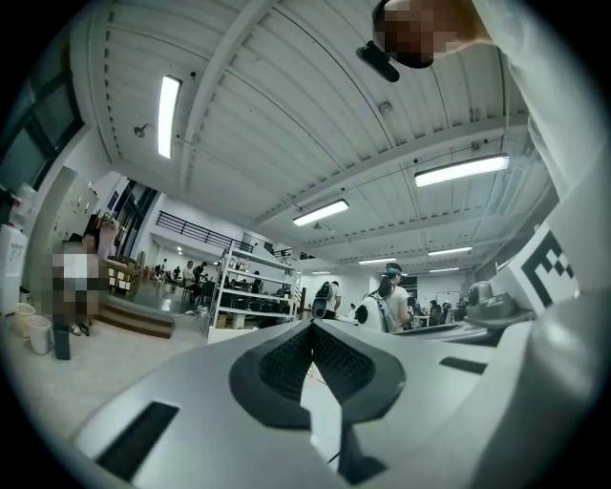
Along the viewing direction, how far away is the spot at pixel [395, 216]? 2.70 meters
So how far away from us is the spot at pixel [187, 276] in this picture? 3.53 meters
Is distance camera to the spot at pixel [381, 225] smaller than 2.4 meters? no
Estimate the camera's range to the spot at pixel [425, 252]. 3.89 meters
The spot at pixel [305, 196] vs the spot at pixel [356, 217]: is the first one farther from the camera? no
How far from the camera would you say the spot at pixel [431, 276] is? 4.64 meters
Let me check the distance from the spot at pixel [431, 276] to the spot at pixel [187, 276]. 8.56 meters
